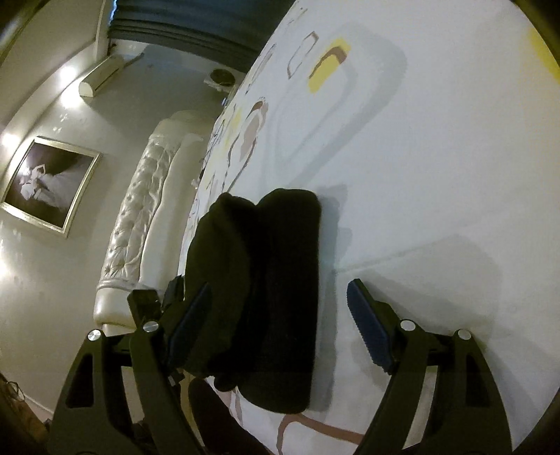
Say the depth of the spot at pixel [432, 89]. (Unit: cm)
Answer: Approximately 8.5 centimetres.
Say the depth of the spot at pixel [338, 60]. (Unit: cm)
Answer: Approximately 19.5 centimetres.
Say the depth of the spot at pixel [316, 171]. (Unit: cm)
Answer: Approximately 18.4 centimetres.
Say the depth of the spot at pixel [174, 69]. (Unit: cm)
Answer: Approximately 215.2 centimetres.
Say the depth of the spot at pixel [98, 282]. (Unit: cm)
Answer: Approximately 103.7 centimetres.
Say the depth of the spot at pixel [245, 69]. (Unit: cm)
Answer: Approximately 242.0 centimetres.
